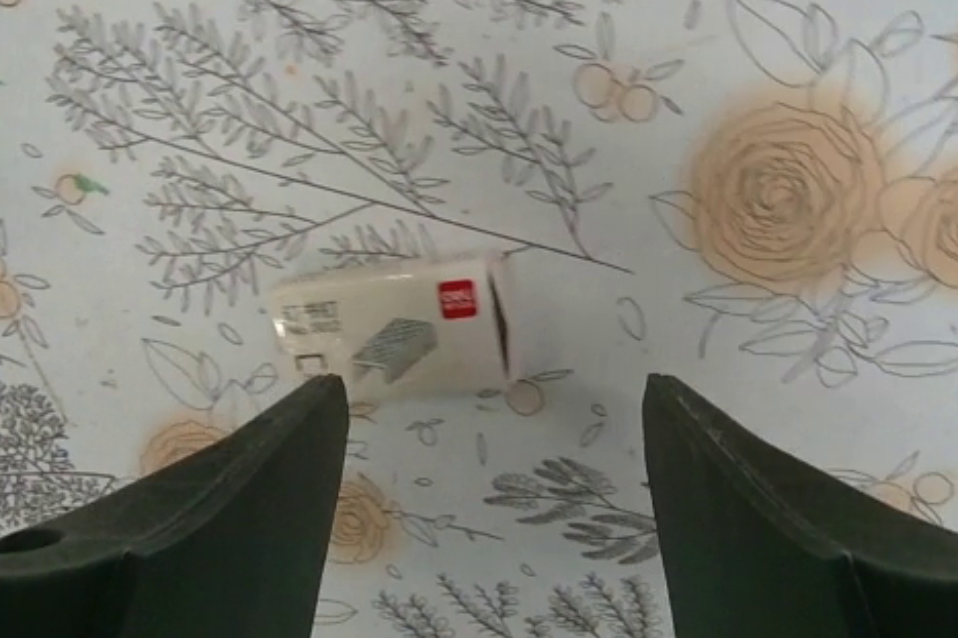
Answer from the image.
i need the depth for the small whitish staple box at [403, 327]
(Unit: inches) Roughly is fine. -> 7 in
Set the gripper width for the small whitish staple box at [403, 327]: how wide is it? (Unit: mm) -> 31 mm
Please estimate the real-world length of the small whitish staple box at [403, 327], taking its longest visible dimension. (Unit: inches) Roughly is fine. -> 2 in
